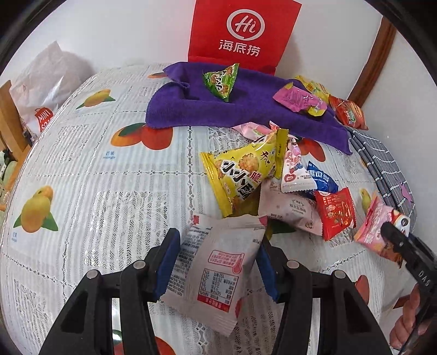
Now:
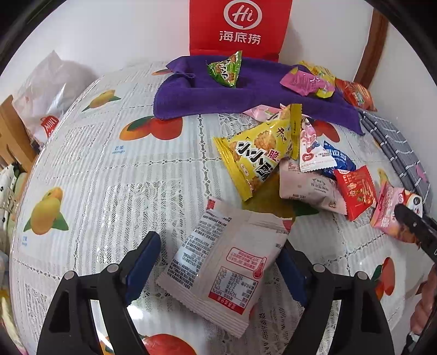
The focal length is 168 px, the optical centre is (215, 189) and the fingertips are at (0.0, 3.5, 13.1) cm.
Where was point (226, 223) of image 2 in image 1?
[208, 231]
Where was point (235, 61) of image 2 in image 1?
[231, 74]
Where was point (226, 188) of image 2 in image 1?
[208, 203]
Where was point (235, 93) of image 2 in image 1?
[227, 108]
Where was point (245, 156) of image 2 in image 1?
[229, 175]
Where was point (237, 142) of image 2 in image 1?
[222, 160]
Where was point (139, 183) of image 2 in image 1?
[127, 192]
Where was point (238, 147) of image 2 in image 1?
[223, 165]
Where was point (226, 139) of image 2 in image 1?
[212, 156]
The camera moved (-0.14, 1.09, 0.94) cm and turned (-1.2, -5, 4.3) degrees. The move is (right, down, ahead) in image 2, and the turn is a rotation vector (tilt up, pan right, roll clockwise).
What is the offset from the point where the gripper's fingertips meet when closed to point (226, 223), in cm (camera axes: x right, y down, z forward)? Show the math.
Match in image 1: (208, 231)
Lens distortion: too large to triangulate
Depth ≈ 11.0 cm
Right of the camera = (x − centre x) × depth / focal length = (226 − 215) × 11.0 / 168 = 0.7 cm
Down from the camera = (y − centre y) × depth / focal length = (223 − 189) × 11.0 / 168 = 2.2 cm
Offset = (right, down, depth) − fingertips = (0.7, 2.2, 11.0) − (0.0, 3.5, 13.1) = (0.7, -1.3, -2.1) cm
If I closed now, would that point be between the fingertips? maybe
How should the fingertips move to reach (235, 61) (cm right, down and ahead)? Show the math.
Match in image 1: (231, 74)
Lens distortion: too large to triangulate
Depth ≈ 21.8 cm
Right of the camera ≈ 3.3 cm
Down from the camera ≈ -21.3 cm
Offset = (right, down, depth) − fingertips = (3.3, -21.3, 21.8) − (0.0, 3.5, 13.1) = (3.3, -24.8, 8.7) cm
If I closed now, would that point be between the fingertips? no
